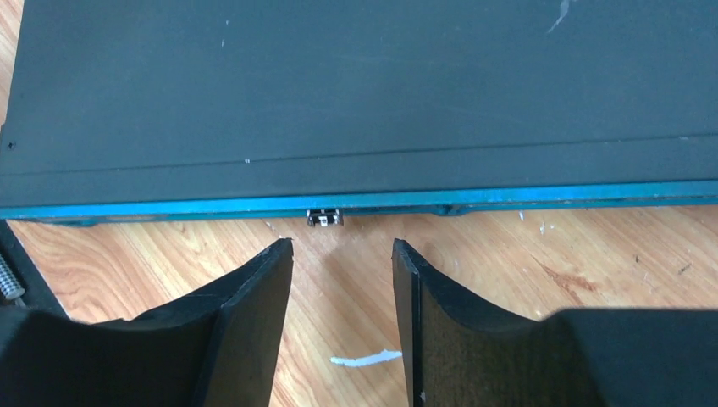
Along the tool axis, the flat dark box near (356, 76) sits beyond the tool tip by 5.5 cm.
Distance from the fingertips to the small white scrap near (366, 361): 6.1 cm.
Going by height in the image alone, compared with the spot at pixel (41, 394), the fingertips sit higher.
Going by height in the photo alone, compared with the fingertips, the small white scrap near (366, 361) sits lower.
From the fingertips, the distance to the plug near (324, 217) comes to 1.5 cm.
